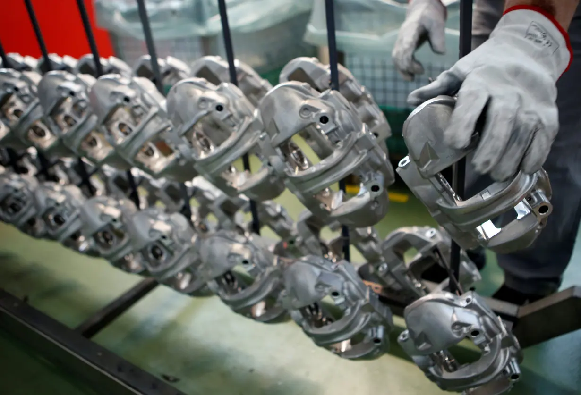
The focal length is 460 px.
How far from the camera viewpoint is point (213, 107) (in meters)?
0.92

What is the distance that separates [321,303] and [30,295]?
1245 mm

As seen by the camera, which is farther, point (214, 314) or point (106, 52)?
point (106, 52)

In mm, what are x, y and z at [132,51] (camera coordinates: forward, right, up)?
(3217, -1112, 1027)

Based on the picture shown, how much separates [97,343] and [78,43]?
239 cm

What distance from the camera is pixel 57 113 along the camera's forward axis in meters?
1.23

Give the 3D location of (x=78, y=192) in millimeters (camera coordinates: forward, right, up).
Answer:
(1445, -670, 15)

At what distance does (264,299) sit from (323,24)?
1.54 metres

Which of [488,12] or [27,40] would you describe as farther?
[27,40]

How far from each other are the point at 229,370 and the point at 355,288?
1.92 ft

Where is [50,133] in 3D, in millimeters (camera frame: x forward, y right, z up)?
(1378, -724, 194)

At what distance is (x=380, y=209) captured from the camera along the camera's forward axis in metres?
0.86

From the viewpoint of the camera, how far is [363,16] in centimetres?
207

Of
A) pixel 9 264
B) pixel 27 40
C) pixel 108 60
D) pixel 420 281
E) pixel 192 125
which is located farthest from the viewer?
pixel 27 40

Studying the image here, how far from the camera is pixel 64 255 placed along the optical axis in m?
2.00

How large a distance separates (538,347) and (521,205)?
0.84 meters

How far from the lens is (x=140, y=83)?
1.08 meters

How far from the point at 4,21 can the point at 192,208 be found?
195cm

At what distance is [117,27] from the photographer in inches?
107

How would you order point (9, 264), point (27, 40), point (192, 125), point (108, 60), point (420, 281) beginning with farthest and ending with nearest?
1. point (27, 40)
2. point (9, 264)
3. point (108, 60)
4. point (420, 281)
5. point (192, 125)

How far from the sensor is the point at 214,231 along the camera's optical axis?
1214mm

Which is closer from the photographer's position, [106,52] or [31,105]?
[31,105]

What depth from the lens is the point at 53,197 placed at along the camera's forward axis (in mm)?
1401
